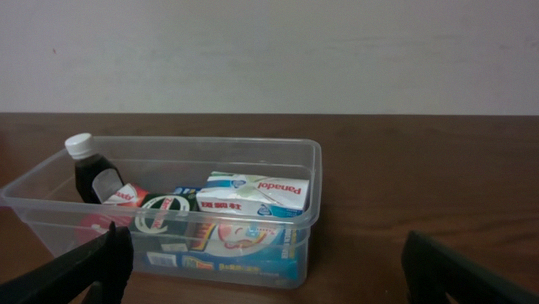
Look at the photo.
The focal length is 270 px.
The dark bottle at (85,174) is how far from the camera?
12.9 inches
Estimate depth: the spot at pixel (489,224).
12.1 inches
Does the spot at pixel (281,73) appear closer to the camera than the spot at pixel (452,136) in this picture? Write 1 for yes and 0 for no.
0
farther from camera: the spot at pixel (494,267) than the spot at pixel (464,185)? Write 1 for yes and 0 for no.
0
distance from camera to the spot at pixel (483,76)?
19.7 inches
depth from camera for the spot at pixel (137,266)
11.4 inches
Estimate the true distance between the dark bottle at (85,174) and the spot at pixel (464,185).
19.3 inches
